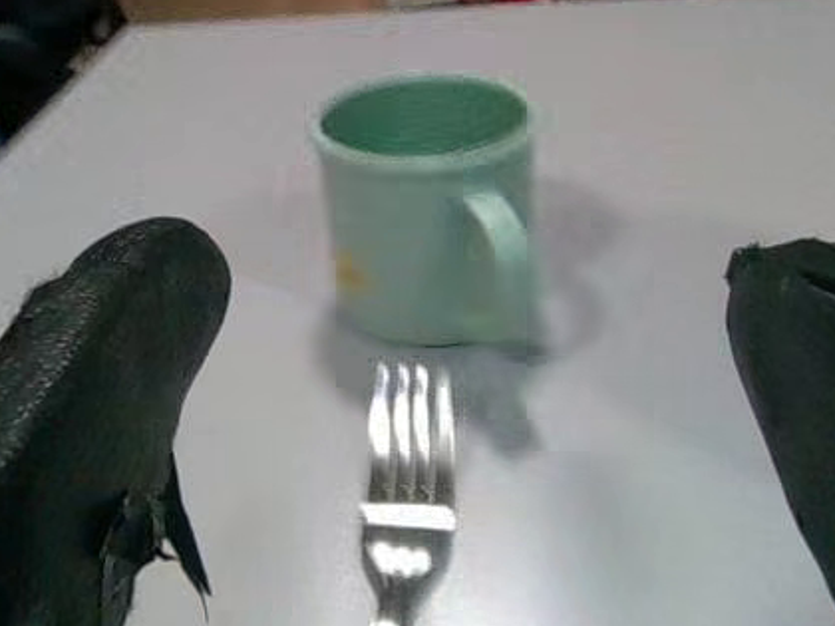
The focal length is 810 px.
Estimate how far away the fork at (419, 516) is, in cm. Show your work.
Actual span ≈ 2.6 cm
Endpoints: (360, 516), (456, 516)
Span in pixels = 456 - 360 = 96 px
Distance from the camera = focal length · actual span / span in pixels = 810 · 2.6 / 96 = 21.9 cm
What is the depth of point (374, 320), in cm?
28.4
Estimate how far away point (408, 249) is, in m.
0.259
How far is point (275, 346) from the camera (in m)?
0.294
